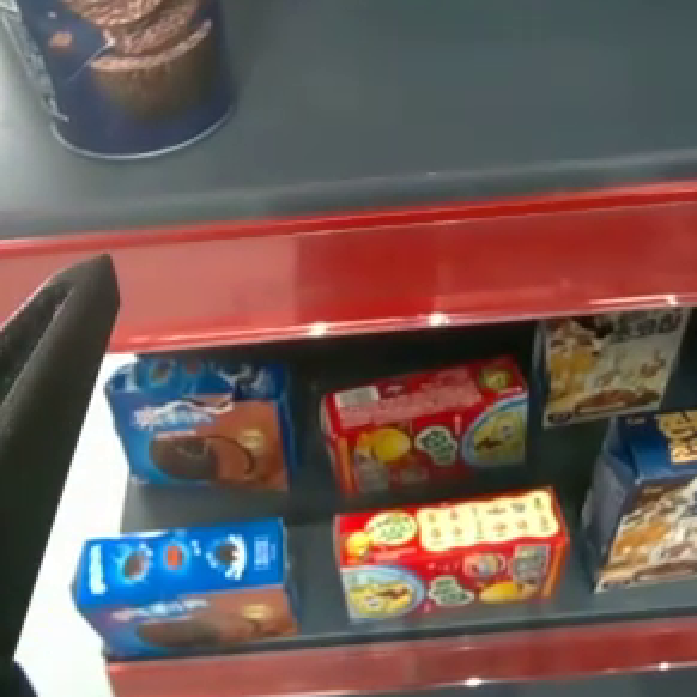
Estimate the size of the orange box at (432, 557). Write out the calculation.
Real span ~ 14.4 cm
Edges: (342, 569), (565, 540)
Apparent span = sqrt((565 - 342)**2 + (569 - 540)**2) = 225 px
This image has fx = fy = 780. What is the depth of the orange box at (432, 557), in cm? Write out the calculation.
Depth = focal length * real span / apparent span = 780 * 14.4 / 225 = 49.9 cm
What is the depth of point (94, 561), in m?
0.496
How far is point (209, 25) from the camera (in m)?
0.238
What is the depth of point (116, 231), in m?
0.236
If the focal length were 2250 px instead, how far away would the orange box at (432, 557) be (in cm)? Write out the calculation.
Depth = focal length * real span / apparent span = 2250 * 14.4 / 225 = 144.0 cm
